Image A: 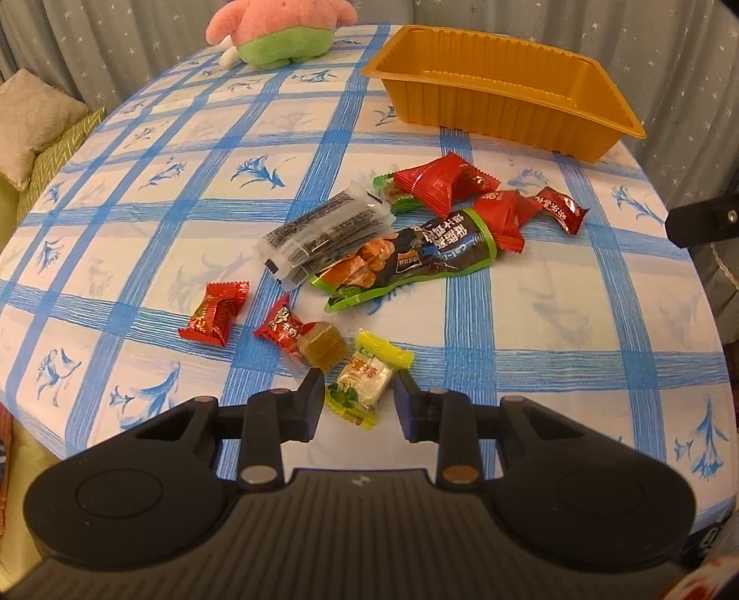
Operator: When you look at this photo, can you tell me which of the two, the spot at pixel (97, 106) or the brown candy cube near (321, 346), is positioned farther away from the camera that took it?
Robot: The spot at pixel (97, 106)
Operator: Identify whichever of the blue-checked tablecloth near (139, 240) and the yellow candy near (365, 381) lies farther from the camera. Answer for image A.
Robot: The blue-checked tablecloth
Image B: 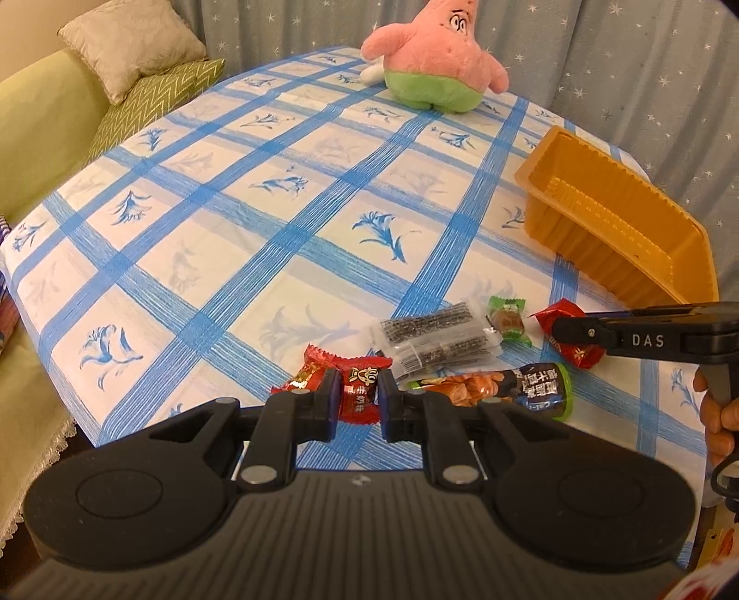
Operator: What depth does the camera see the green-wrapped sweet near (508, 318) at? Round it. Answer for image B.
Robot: About 24 cm
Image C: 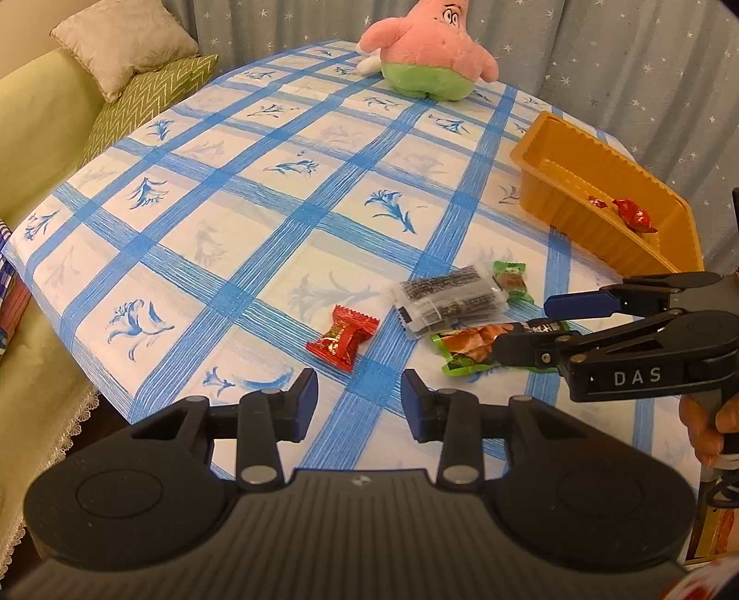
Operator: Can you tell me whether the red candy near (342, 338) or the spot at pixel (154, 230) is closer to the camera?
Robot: The red candy near (342, 338)
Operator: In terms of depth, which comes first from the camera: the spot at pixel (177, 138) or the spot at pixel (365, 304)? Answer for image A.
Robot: The spot at pixel (365, 304)
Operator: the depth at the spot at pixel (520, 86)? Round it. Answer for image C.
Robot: About 64 cm
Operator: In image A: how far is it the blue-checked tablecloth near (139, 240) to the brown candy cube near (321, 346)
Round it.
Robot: About 21 cm
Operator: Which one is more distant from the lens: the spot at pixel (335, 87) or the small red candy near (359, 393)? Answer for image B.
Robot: The spot at pixel (335, 87)
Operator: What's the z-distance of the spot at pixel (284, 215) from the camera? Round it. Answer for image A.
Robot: About 25 cm
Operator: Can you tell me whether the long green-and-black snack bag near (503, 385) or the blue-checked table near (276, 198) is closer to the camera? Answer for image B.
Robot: The long green-and-black snack bag
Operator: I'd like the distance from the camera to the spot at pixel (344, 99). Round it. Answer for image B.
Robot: About 48 cm
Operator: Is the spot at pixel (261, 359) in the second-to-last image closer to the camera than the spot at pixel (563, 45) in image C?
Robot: Yes
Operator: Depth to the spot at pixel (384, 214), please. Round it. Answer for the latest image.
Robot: About 32 cm
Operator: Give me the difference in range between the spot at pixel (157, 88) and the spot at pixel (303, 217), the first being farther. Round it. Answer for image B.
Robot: About 43 cm
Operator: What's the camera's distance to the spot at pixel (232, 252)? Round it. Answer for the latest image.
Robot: About 27 cm
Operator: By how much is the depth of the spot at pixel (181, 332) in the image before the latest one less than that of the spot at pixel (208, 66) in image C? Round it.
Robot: 60 cm
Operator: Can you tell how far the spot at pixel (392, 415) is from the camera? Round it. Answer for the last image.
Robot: About 21 cm
